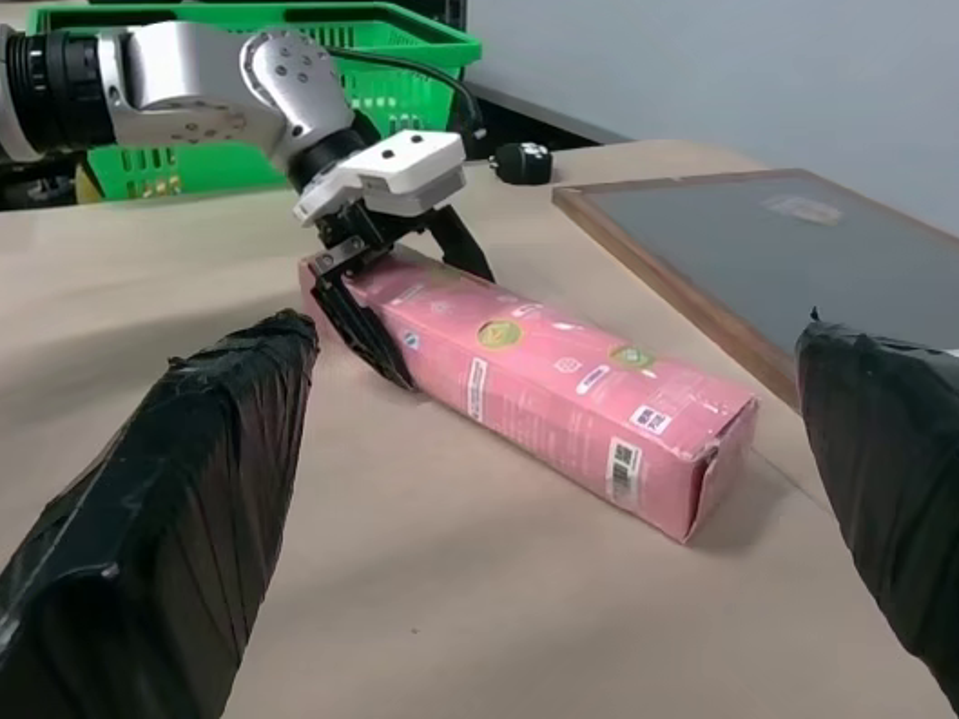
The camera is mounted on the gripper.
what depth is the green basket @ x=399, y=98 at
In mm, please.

692 millimetres.

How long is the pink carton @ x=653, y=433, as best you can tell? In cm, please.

21.0 centimetres.

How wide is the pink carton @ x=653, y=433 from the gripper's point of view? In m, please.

0.063 metres.

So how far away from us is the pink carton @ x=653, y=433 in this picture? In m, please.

0.289 metres.

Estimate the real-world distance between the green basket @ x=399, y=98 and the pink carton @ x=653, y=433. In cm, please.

49.1 centimetres.

